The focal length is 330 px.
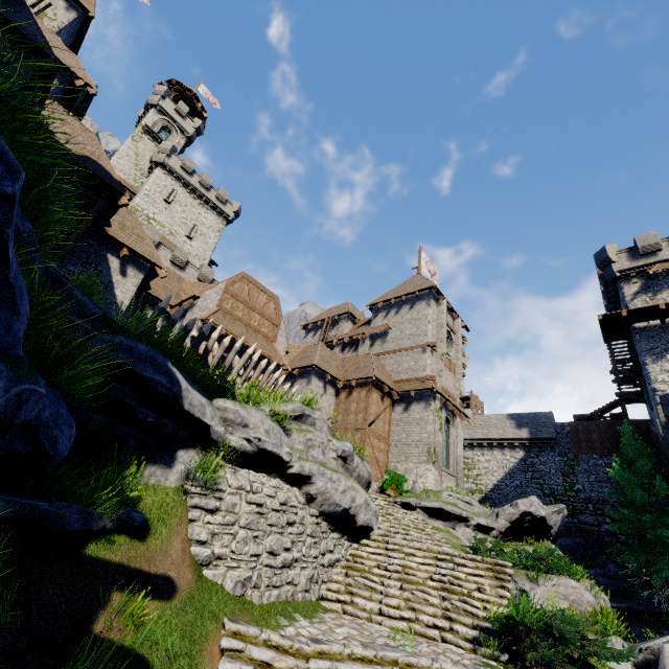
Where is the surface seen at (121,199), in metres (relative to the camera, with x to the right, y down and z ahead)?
(-7.83, -4.98, 12.31)

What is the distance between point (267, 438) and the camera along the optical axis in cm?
899

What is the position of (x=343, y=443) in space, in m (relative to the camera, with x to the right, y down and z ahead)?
(0.33, 4.04, 12.36)

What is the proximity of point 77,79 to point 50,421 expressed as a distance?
18.4 m

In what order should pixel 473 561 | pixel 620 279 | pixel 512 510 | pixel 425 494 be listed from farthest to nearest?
1. pixel 620 279
2. pixel 512 510
3. pixel 425 494
4. pixel 473 561

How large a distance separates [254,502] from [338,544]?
462cm

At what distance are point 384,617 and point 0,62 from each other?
493 inches

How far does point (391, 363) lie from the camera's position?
2731cm

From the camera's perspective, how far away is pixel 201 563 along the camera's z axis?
6809mm

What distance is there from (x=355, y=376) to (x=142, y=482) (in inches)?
734

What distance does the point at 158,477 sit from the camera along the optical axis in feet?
22.3

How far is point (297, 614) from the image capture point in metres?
8.12

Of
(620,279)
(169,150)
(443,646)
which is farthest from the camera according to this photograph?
(169,150)

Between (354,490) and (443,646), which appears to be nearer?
(443,646)

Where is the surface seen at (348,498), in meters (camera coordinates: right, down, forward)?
(0.46, 5.31, 10.86)

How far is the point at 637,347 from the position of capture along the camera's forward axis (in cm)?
2505

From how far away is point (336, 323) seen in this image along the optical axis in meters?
34.3

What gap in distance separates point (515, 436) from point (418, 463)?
17299mm

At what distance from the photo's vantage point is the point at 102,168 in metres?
12.5

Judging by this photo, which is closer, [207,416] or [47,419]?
[47,419]

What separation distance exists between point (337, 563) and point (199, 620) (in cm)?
618

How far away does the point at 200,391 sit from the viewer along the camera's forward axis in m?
7.73

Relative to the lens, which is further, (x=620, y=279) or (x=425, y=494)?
(x=620, y=279)
